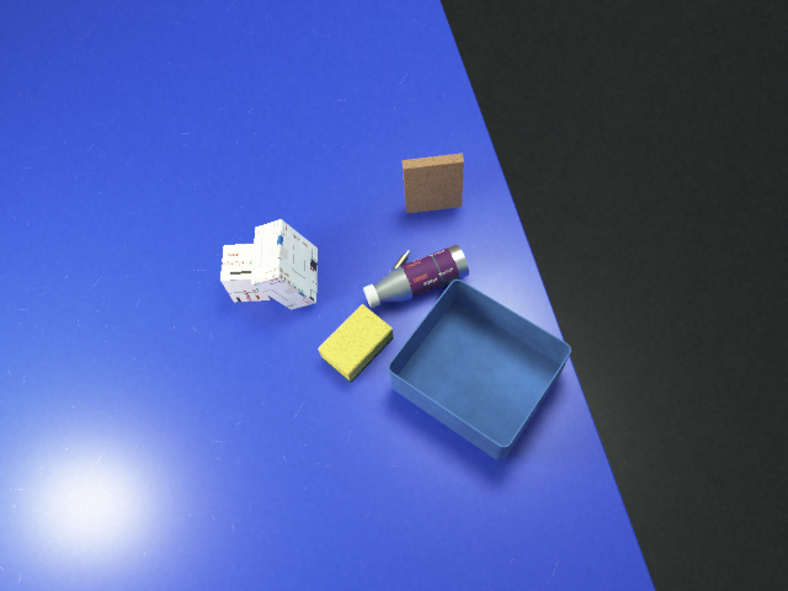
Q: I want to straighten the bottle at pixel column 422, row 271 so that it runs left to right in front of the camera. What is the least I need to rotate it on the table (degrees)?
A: 23°.
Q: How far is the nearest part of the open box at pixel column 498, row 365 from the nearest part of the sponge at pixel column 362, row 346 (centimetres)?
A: 3.4 centimetres.
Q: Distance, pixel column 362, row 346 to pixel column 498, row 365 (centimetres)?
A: 18.0 centimetres.
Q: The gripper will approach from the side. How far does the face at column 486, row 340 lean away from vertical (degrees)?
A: 90°.
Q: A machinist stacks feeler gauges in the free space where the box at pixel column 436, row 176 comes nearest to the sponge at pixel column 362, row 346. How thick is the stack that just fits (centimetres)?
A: 17.3 centimetres.
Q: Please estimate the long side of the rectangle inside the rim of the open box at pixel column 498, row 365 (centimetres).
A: 17.1 centimetres.
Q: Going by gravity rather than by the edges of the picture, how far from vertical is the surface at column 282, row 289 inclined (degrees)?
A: 0°.
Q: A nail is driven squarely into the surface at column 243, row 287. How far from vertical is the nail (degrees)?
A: 90°.
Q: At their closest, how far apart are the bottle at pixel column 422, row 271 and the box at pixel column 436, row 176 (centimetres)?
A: 8.0 centimetres.
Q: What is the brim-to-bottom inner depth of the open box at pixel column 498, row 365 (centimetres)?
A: 6.4 centimetres.
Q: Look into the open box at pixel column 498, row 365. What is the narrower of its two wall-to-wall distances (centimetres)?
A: 15.2 centimetres.
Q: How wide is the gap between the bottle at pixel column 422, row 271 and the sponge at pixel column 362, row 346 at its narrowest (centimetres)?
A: 0.7 centimetres.
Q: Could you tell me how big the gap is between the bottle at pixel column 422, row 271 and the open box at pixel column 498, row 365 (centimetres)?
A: 2.0 centimetres.
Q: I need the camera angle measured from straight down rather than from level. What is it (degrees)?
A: 27°.
